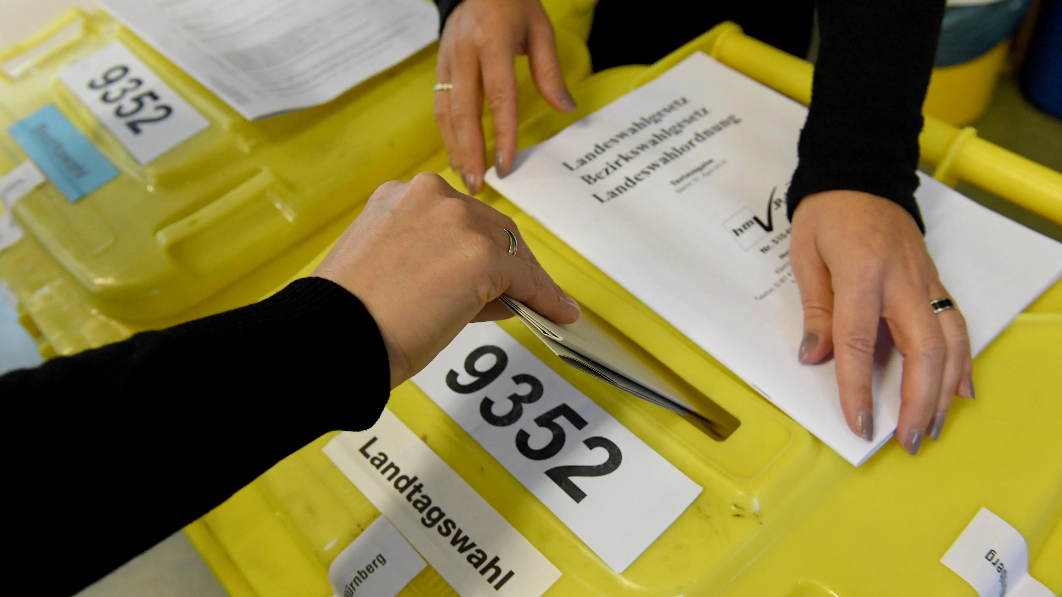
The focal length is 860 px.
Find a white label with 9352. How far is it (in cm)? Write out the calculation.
Position in the image: (558, 443)
Endpoints: (443, 350), (664, 530)
Span in the image = √((664 − 443)² + (530 − 350)²) = 285 px
Actual span ≈ 18.0 cm
Depth = focal length × actual span / span in the image = 860 × 18.0 / 285 = 54.3 cm
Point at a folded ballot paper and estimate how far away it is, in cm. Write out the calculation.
Position in the image: (615, 365)
Endpoints: (500, 297), (730, 433)
Span in the image = √((730 − 500)² + (433 − 297)²) = 267 px
Actual span ≈ 15.2 cm
Depth = focal length × actual span / span in the image = 860 × 15.2 / 267 = 49.0 cm
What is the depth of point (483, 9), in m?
0.706
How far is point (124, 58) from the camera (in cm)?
79.0
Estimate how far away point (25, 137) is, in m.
0.737
